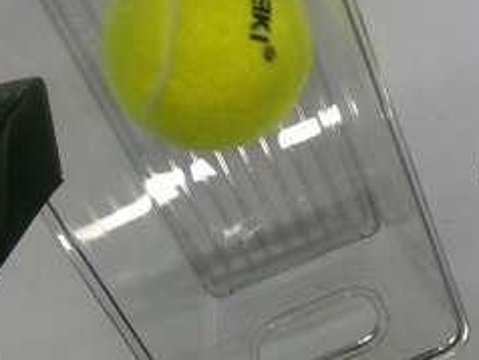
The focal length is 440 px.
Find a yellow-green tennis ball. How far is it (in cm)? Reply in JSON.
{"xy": [210, 51], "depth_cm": 11.4}
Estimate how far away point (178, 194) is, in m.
0.197
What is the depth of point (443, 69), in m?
0.192
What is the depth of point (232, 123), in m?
0.124
